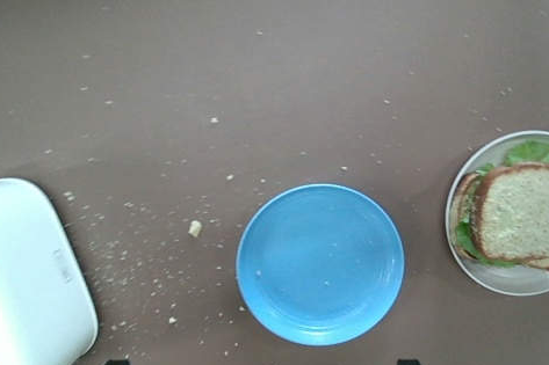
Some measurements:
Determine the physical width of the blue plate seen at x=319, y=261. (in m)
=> The estimated width of the blue plate seen at x=319, y=261 is 0.198 m.
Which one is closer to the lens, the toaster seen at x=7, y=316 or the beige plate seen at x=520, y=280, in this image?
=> Between the beige plate seen at x=520, y=280 and the toaster seen at x=7, y=316, the nearer to the camera turns out to be the toaster.
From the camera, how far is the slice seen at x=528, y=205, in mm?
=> In this image, the depth of the slice seen at x=528, y=205 is roughly 479 mm.
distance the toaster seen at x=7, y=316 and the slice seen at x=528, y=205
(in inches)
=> Between the toaster seen at x=7, y=316 and the slice seen at x=528, y=205, the distance is 20.6 in.
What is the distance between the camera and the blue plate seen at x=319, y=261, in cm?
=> From the viewpoint of this photo, the blue plate seen at x=319, y=261 is 54.7 cm away.
